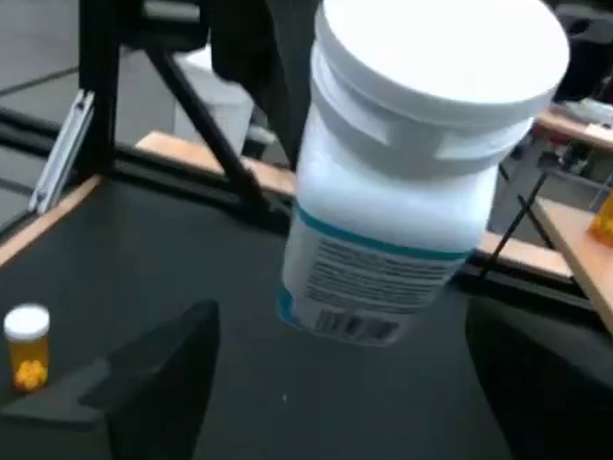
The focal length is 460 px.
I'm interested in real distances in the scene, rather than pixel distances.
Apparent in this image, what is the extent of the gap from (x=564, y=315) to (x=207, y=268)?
0.465 metres

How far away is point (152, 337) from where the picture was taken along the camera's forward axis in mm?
80

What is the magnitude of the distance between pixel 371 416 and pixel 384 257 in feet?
1.115

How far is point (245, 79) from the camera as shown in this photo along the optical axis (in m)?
0.158

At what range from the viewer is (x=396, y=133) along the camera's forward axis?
7.2 centimetres

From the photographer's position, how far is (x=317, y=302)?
0.099m

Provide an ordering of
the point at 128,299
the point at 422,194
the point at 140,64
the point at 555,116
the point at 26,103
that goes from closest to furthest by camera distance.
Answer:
the point at 422,194 < the point at 128,299 < the point at 555,116 < the point at 26,103 < the point at 140,64

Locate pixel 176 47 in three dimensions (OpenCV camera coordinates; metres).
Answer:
(-0.050, -0.071, 0.176)

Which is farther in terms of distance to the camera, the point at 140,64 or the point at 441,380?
the point at 140,64

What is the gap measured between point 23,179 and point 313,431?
2.076 meters

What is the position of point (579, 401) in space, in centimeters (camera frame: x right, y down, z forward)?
(4.2, 2.6, 6.9)

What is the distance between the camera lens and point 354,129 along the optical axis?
7.5 cm

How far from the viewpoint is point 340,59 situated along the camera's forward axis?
0.070 meters

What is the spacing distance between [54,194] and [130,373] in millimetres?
522

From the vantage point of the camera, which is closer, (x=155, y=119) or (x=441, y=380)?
(x=441, y=380)

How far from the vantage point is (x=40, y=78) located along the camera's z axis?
2.947 meters

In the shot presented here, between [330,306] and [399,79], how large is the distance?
0.052 meters

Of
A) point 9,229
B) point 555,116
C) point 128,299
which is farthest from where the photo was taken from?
point 555,116

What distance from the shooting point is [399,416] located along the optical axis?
39.5 centimetres

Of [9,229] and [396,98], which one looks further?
[9,229]

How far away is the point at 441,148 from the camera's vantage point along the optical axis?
71 millimetres

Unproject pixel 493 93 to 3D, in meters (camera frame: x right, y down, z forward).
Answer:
(0.027, -0.020, 0.066)

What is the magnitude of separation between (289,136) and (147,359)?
6.7 cm
